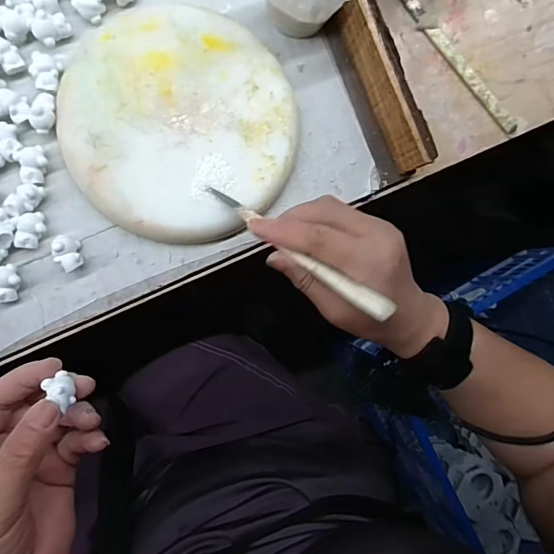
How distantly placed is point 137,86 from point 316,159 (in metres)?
0.139

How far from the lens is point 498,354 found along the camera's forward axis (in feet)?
1.098

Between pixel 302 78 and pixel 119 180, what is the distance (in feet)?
0.521

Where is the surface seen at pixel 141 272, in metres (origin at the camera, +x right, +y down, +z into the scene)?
(-0.098, -0.004, 0.321)

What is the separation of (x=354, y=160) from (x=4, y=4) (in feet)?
0.887

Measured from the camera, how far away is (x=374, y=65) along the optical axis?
0.320m

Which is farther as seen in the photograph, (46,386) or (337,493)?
(337,493)

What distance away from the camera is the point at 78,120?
11.64 inches

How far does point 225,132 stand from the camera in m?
0.313

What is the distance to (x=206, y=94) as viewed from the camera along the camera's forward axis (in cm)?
31.0

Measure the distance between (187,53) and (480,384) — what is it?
12.55 inches

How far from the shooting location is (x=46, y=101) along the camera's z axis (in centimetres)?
29.7

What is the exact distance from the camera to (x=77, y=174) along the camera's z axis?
0.988 feet

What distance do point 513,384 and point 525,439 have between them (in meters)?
0.041

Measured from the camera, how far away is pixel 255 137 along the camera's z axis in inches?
12.42

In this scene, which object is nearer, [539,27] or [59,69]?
[59,69]

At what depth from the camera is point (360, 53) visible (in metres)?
0.330

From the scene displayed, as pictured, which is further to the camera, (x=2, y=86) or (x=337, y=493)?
(x=337, y=493)

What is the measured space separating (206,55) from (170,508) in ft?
1.205

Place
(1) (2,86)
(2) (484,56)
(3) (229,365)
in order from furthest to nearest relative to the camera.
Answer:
(3) (229,365), (2) (484,56), (1) (2,86)

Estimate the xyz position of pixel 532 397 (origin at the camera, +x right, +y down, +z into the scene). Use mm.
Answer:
(186, 88, 328)

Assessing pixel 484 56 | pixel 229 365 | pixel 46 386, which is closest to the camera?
pixel 46 386

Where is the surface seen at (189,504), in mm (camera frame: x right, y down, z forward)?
(-76, 195, 384)
